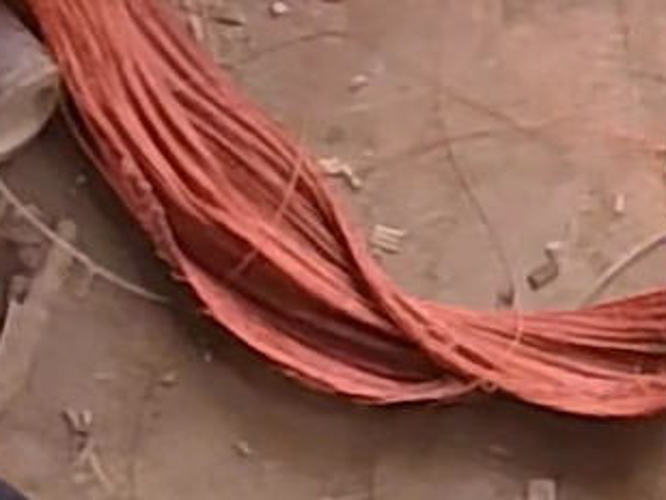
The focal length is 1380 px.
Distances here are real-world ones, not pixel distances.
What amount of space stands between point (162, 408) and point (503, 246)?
0.221 m

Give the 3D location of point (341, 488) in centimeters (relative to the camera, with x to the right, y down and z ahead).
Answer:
(0.5, 13.7, 79.3)

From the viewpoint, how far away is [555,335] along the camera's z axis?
2.588 feet

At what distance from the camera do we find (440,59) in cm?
83.9

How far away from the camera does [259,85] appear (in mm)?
846

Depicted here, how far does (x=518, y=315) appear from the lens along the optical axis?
79.9 cm

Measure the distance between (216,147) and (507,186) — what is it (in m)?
0.176

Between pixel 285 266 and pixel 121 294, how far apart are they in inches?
3.92

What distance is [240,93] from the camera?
2.775 ft

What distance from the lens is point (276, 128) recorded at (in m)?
0.837

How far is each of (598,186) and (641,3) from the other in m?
0.119

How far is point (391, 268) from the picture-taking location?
0.817m

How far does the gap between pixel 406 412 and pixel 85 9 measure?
0.312 metres

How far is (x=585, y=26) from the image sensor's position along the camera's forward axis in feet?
2.760

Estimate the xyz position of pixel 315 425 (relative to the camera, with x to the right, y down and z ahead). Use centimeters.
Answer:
(-1.0, 10.2, 80.1)

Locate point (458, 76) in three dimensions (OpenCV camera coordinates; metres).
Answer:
(0.076, -0.105, 0.837)

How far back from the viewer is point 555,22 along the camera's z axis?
2.765ft

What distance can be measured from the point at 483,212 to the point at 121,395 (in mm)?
238
